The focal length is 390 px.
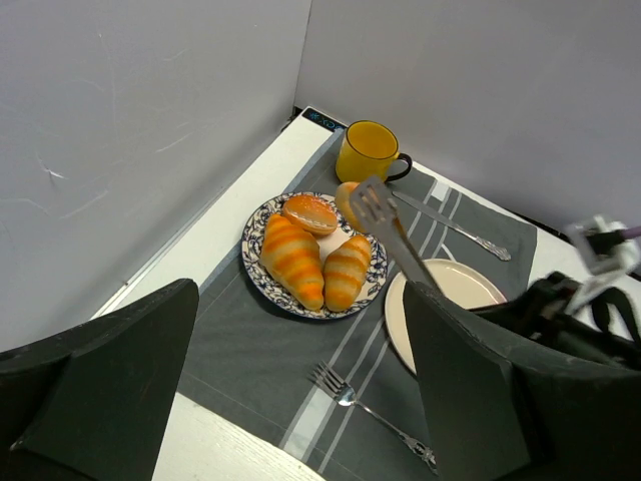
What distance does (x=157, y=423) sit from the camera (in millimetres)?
113

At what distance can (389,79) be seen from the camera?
0.68m

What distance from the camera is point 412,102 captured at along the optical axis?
0.69 m

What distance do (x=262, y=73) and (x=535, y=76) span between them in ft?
1.34

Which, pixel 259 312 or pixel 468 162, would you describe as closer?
pixel 259 312

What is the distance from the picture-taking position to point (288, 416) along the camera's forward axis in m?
0.46

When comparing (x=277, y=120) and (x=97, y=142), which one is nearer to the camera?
(x=97, y=142)

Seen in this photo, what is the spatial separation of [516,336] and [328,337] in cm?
43.8

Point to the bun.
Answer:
[346, 198]

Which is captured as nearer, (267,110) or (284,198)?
(284,198)

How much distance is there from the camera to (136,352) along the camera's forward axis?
100 millimetres

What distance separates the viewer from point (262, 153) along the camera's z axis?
2.242 ft

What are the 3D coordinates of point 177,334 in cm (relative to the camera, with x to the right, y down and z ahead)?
(-4.5, 3.0, 12.9)

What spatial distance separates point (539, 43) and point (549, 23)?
2.6 centimetres

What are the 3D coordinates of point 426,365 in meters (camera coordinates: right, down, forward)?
(0.035, 0.038, 0.122)

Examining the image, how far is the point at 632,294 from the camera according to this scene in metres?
0.68

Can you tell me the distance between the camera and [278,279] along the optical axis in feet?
1.74

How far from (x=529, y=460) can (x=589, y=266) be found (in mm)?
268

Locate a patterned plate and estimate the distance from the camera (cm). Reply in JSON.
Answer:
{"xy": [262, 279], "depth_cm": 53.4}
